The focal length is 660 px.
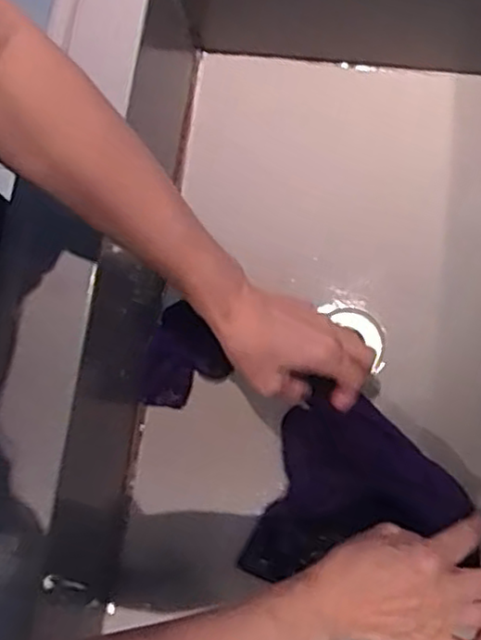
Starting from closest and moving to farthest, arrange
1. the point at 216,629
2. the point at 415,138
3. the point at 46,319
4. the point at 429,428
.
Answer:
1. the point at 216,629
2. the point at 46,319
3. the point at 429,428
4. the point at 415,138

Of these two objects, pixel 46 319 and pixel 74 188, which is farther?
pixel 46 319

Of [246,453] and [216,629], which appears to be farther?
[246,453]

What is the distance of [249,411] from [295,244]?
0.176 m

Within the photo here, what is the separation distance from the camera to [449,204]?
2.103ft

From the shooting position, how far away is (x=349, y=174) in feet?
2.253

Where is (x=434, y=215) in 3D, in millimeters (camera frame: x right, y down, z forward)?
(198, -108, 646)

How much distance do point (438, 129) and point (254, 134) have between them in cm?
19.7

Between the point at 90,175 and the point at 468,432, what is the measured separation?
398mm

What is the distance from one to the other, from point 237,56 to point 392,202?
22.8cm

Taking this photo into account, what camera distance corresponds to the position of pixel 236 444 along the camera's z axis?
2.064ft

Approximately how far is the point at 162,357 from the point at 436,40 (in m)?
0.415

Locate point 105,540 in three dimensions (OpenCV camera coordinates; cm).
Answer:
(-11.4, 19.5, 62.8)

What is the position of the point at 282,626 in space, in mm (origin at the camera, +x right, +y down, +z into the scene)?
(29, 193, 425)

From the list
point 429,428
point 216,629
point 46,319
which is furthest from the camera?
point 429,428

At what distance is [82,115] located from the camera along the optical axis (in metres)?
0.404

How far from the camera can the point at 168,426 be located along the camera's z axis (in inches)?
25.36

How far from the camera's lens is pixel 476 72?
64.7 cm

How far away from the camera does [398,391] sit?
0.616 meters

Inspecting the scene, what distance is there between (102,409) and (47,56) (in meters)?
0.352

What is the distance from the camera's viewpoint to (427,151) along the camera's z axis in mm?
658

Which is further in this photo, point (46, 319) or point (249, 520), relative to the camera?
point (249, 520)

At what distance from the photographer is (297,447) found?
0.606 m
